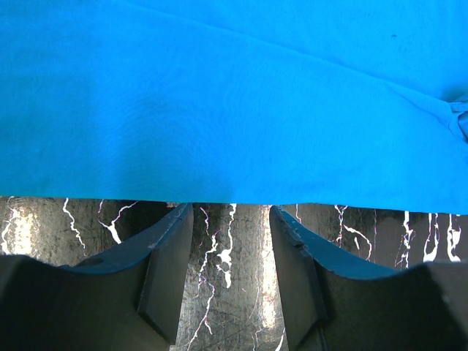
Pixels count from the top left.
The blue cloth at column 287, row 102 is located 11.1 cm from the end effector's fingertips.
